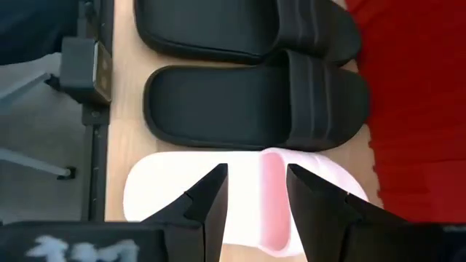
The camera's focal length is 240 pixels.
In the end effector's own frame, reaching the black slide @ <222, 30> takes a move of 2 cm left, 7 cm up and 17 cm forward.
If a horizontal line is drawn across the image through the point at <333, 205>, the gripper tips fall above it.
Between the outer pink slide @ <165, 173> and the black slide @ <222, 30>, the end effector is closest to the outer pink slide.
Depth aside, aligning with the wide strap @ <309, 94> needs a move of 6 cm right and 1 cm up.
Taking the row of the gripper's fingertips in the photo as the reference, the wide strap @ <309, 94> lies above it.
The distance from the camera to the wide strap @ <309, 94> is 22 cm.
